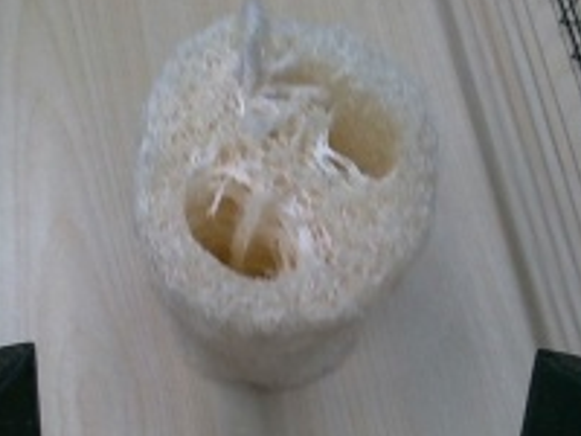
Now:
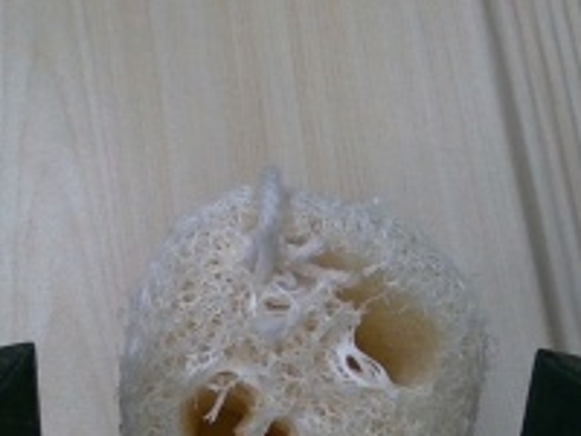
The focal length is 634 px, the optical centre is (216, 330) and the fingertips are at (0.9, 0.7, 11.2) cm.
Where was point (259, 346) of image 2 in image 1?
[248, 144]
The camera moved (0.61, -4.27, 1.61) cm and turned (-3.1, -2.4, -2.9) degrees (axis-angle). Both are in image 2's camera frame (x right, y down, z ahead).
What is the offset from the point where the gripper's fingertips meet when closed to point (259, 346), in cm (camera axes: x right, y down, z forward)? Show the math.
Match in image 1: (248, 144)
Lens distortion: small
With the camera's turn undone = (248, 144) rotated by (3.1, 2.4, 2.9) degrees = (286, 108)
Disparity in y = 108 - 346 = -238 px
Pixels from centre = 108 - 330 = -222 px
Depth = (focal length * move down - pixels from centre * move ahead) / disparity = (634 * (-4.27) - (-222) * 1.61) / (-238) = (-2707.18 - (-357.42)) / (-238) = -2349.76 / (-238) = 9.9 cm
Right of the camera = (x - centre x) * depth / focal length = (259 - 216) * 9.9 / 634 = 0.7 cm
Down from the camera = (y - centre y) * depth / focal length = (346 - 330) * 9.9 / 634 = 0.2 cm
Offset = (right, down, depth) - fingertips = (0.7, 0.2, 9.9) - (0.9, 0.7, 11.2) = (-0.2, -0.5, -1.3) cm
Between the fingers? yes
